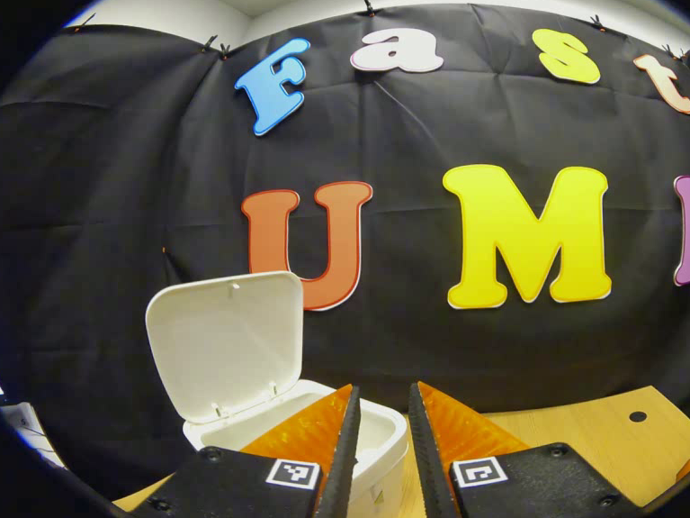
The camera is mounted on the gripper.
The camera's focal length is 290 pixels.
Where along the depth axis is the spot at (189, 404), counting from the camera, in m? It's roughly 0.228 m from the lens.
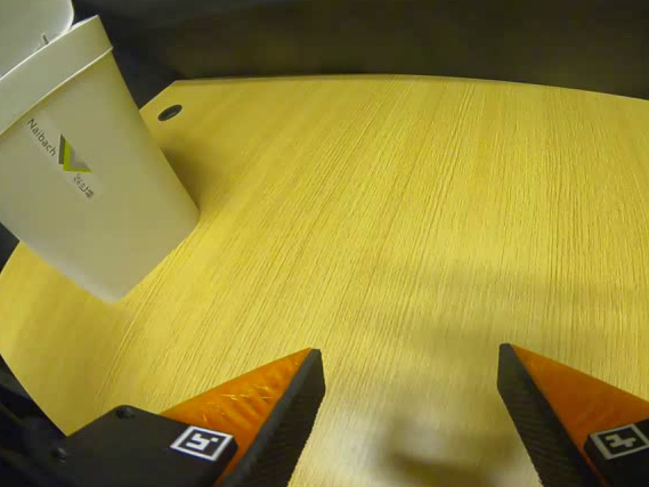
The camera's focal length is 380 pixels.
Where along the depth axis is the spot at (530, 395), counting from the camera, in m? It's roughly 0.100 m from the lens.
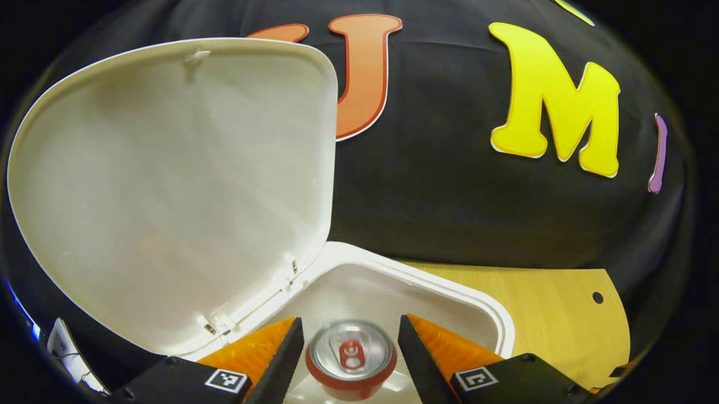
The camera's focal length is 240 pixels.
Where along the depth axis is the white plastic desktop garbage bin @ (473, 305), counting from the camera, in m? It's roughly 0.139 m from the lens.
